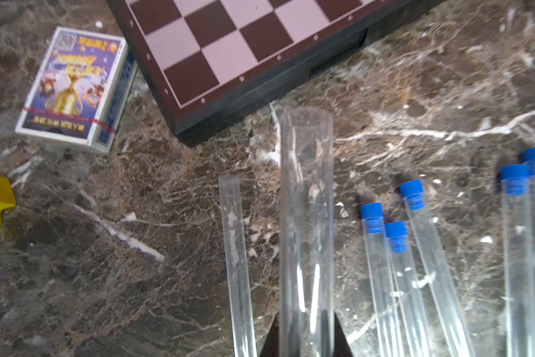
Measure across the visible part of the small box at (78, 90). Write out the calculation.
True span: about 9.1 cm
Edge pixels: (61, 144), (98, 33)
Span in pixels = sqrt((98 - 61)^2 + (144 - 33)^2) = 117 px
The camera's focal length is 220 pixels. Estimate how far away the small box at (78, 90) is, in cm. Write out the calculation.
Depth = focal length * true span / span in pixels = 220 * 9.1 / 117 = 17.1 cm
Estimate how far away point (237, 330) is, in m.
0.159
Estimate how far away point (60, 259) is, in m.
0.169
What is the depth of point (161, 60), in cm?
16.6
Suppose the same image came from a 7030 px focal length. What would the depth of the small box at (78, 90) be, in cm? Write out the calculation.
Depth = focal length * true span / span in pixels = 7030 * 9.1 / 117 = 546.8 cm
